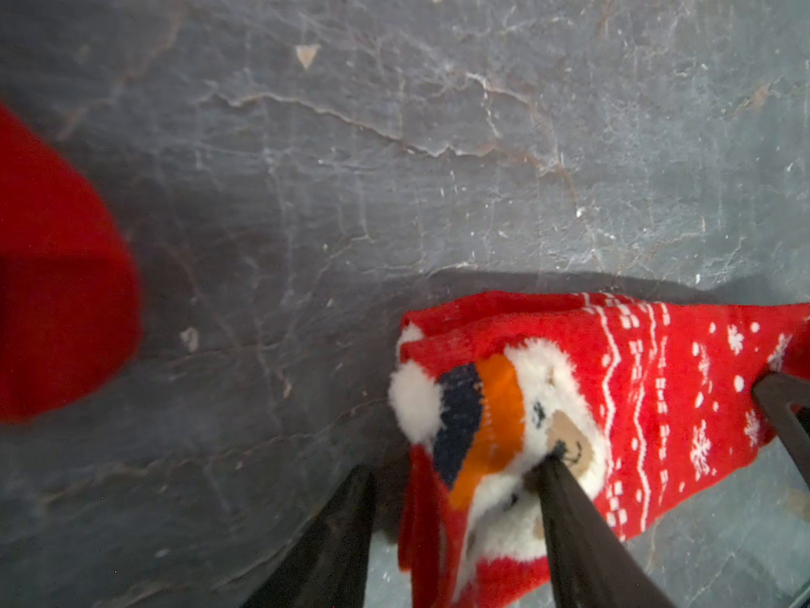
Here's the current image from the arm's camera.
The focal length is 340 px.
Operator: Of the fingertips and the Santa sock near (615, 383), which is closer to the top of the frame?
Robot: The Santa sock near (615, 383)
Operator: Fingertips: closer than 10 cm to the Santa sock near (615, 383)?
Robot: Yes
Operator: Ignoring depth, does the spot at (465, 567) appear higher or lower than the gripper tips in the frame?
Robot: Lower
